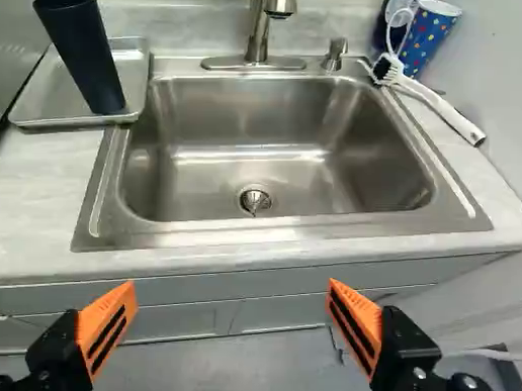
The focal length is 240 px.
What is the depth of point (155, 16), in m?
0.56
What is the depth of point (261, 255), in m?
0.34
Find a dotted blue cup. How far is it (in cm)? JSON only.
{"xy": [436, 16], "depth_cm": 46.9}
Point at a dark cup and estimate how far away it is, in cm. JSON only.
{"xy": [68, 11], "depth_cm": 32.5}
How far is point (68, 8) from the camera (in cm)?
32.3
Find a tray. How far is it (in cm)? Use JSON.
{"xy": [50, 102], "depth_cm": 48.6}
